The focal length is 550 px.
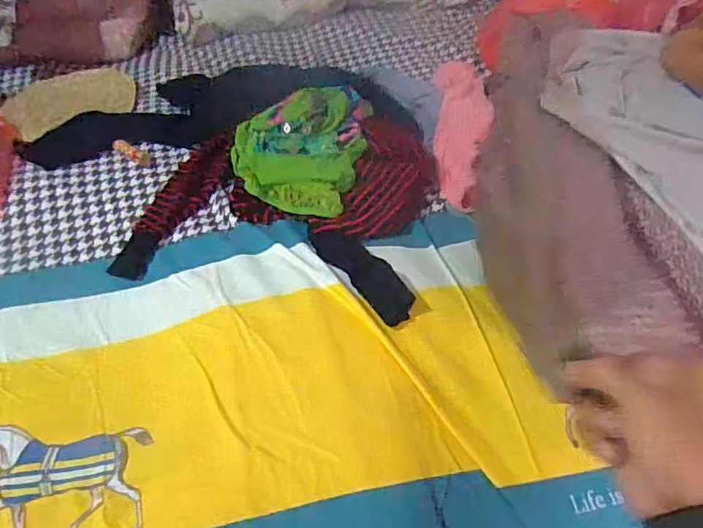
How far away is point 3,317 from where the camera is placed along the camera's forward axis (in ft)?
2.110

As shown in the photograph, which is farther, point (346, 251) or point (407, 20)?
point (407, 20)

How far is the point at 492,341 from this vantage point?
0.614 metres

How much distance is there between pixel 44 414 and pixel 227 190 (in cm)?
35.6

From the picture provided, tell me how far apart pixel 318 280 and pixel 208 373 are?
0.163 metres

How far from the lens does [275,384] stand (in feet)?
1.835

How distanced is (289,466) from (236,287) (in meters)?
0.224

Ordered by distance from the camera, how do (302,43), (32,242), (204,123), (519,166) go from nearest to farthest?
(519,166)
(32,242)
(204,123)
(302,43)

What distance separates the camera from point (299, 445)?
52.1 cm

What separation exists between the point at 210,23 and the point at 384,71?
1.196 feet

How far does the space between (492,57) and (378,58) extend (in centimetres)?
22.2

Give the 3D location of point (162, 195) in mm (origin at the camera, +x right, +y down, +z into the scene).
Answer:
(-267, -97, 777)

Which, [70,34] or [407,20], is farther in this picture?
[407,20]

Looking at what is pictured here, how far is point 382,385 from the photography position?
22.47 inches

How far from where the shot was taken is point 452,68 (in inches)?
38.33

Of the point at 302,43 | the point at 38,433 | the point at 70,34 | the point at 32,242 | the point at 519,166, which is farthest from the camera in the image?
the point at 302,43

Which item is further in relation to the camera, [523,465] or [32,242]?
[32,242]

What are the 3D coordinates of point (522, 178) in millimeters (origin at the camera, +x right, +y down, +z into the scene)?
(189, -95, 607)

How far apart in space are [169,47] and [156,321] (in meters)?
0.669

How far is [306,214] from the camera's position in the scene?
2.271 ft

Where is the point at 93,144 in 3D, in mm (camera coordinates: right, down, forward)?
(-395, -183, 842)

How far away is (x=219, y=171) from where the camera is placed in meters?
0.789

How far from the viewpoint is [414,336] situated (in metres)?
0.615
